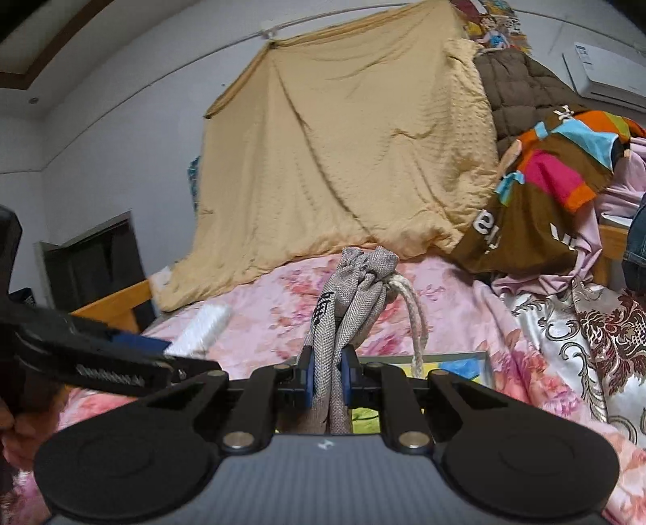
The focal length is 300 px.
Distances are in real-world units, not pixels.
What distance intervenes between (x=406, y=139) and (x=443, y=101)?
209 millimetres

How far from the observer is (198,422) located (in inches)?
2.42

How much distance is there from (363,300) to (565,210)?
508 mm

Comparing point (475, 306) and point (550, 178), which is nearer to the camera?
point (550, 178)

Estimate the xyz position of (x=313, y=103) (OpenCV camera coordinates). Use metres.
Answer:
(-0.058, -0.706, 1.048)

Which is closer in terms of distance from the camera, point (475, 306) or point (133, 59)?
point (475, 306)

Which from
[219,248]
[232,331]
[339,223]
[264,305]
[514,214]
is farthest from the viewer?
[219,248]

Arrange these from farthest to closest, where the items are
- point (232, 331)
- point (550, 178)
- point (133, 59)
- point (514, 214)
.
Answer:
point (133, 59) > point (232, 331) > point (514, 214) > point (550, 178)

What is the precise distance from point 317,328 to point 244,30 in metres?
1.655

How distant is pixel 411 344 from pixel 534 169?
0.436 metres

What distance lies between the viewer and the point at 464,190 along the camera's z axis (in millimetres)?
718

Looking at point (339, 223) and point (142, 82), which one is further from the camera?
point (142, 82)

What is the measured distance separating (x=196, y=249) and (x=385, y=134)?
848mm

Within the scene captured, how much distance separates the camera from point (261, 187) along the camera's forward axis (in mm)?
1005

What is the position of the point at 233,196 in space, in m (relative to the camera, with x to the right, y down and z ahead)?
(-0.382, -0.341, 1.138)

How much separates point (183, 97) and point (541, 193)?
1610 millimetres

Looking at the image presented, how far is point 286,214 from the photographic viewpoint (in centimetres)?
95.1

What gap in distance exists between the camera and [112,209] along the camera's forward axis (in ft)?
4.806

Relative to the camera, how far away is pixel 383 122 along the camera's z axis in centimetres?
99.2

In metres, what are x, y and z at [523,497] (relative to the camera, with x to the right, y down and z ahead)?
(0.033, 0.037, 0.032)

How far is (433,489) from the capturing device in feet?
0.132

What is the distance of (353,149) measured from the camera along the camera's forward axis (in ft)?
3.267

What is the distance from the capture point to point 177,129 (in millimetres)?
1274
